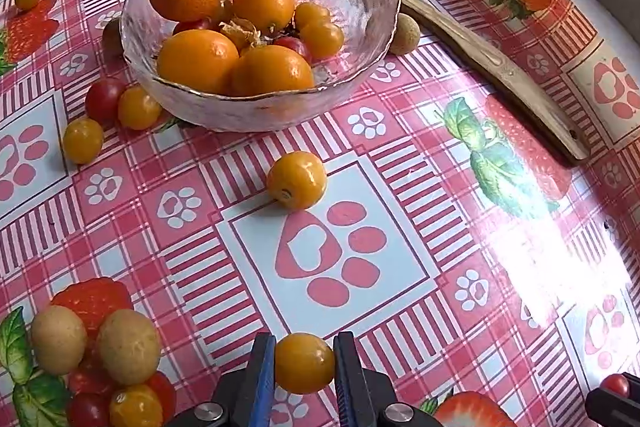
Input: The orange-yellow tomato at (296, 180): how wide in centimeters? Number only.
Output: 2.2
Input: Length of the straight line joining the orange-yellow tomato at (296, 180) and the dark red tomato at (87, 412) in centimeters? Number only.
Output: 12.3
